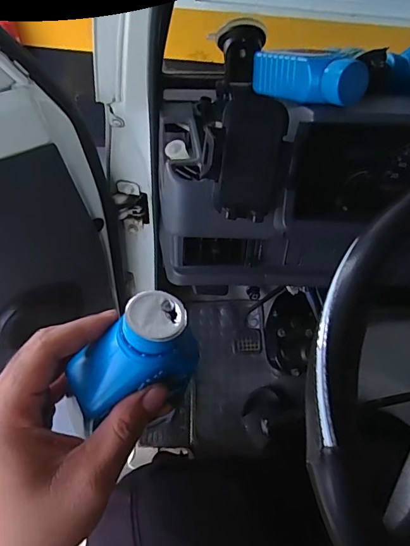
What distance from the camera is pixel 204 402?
3.332 ft

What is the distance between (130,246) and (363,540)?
675mm

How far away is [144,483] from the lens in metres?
0.445

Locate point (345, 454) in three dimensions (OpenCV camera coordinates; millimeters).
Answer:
(91, 117, 266)

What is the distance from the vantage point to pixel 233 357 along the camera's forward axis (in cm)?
105.6

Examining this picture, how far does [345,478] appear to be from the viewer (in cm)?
26.7

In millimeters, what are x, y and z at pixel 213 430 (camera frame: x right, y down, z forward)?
(20, 372, 975)

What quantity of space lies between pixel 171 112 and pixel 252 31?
0.148m

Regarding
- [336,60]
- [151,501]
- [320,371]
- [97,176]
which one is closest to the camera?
[320,371]

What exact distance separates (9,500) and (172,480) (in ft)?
0.917

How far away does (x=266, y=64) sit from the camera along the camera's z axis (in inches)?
17.90

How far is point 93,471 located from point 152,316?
0.084 meters

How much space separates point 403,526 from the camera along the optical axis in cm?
28.8

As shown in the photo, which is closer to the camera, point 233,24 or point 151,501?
point 151,501

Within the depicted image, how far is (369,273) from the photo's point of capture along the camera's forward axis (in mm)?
293

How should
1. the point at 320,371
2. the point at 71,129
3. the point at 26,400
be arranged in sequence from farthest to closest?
the point at 71,129 → the point at 320,371 → the point at 26,400

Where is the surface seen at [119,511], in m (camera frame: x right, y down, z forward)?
(-0.088, 0.245, 0.424)

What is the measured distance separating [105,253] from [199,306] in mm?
392

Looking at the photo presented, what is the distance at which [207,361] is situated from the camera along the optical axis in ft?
3.484

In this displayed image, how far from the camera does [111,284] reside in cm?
86.9

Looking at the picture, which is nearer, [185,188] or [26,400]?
[26,400]

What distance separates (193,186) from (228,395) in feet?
2.295

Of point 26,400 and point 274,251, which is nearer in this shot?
point 26,400
